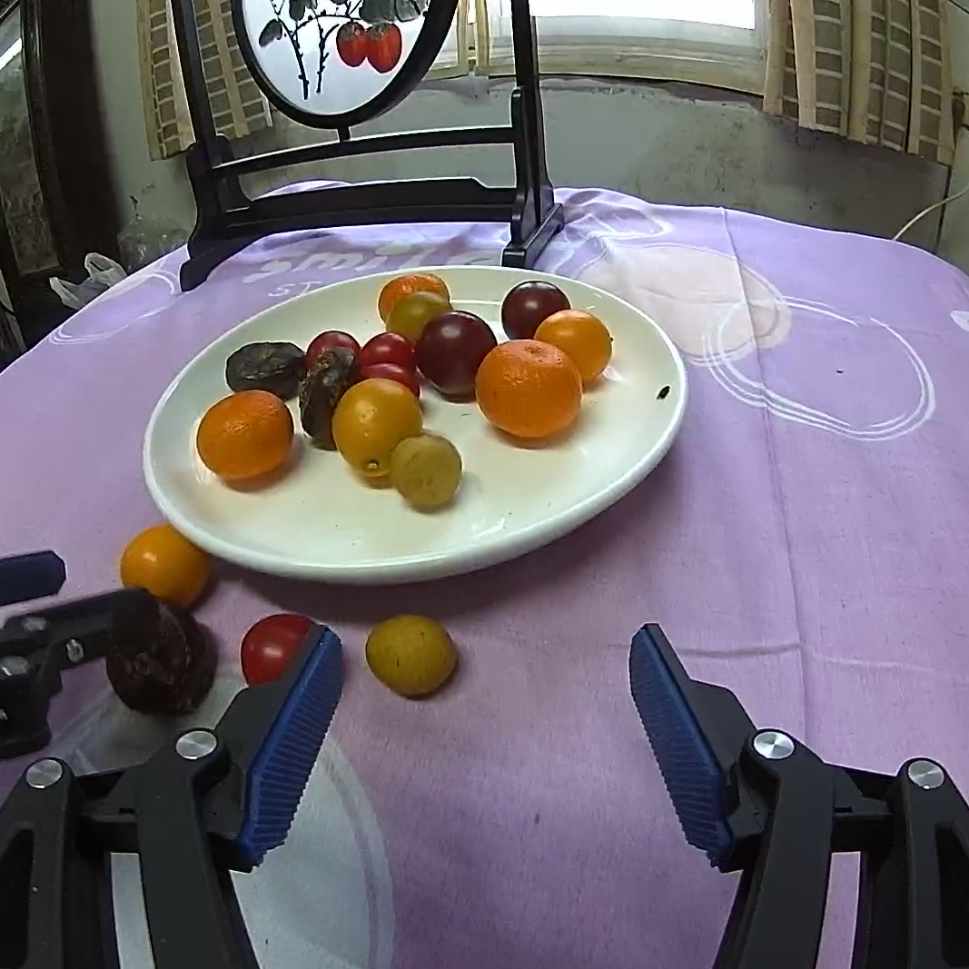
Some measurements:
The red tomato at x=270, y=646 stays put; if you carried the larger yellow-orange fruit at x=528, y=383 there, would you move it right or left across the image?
left
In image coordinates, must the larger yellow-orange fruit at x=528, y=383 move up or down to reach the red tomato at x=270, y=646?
down
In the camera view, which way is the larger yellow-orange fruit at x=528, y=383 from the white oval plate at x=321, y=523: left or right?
right
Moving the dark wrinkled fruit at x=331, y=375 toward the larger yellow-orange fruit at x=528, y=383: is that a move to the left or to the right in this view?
right
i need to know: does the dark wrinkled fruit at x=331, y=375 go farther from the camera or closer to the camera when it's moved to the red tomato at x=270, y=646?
closer
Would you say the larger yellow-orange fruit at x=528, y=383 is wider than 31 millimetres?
yes
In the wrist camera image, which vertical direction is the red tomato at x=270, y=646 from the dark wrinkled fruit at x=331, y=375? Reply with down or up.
down
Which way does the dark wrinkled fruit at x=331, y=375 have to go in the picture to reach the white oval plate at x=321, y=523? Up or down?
down
